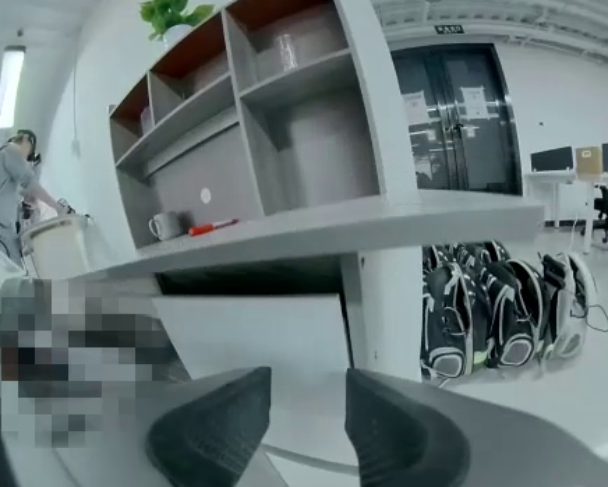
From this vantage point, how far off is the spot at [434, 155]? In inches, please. 98.4 in, roughly.
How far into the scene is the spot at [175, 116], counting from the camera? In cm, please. Depth: 48.6 cm.
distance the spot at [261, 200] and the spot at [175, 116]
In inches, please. ~14.3 in
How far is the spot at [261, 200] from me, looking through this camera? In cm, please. Around 44.7 cm.
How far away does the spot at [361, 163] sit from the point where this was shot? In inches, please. Around 18.4 in.
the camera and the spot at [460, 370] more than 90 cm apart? no
